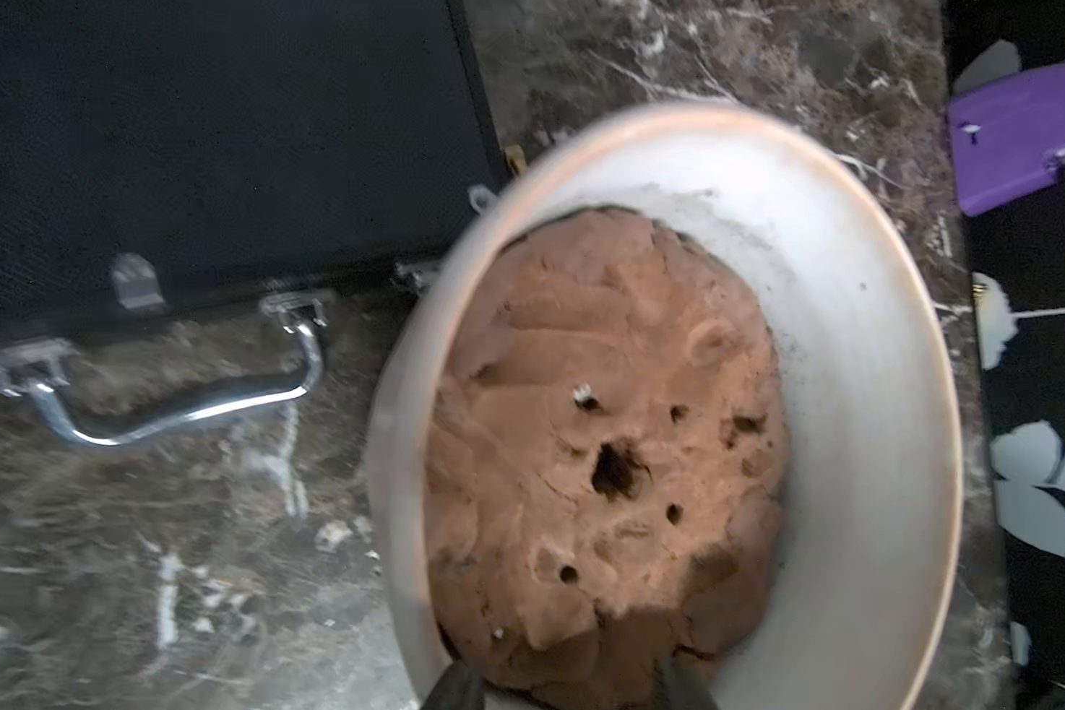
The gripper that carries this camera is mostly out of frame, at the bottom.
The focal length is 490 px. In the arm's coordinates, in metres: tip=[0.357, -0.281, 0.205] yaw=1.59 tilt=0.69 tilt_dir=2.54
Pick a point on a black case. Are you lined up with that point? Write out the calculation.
Black case: pixel (185, 136)
Where the gripper would land if lowered straight down: (418, 533)
Gap right in the image ≈ -0.093 m
Gap up in the image ≈ 0.150 m
Image right, in the arm's axes = (cos(yaw), sin(yaw)) = (cos(1.59), sin(1.59)) = (-0.019, 1.000)
Image up, in the arm's axes = (-sin(yaw), cos(yaw)) = (-1.000, -0.019)
Move = gap right × image right + gap up × image up = -0.093 × (-0.019, 1.000) + 0.150 × (-1.000, -0.019) = (-0.148, -0.096) m
New position = tip + move = (0.357, -0.281) + (-0.148, -0.096) = (0.209, -0.377) m
Distance to move = √((-0.148)² + (-0.096)²) = 0.176 m
Lined up (within 0.02 m)? 0.176 ≥ 0.02, so no
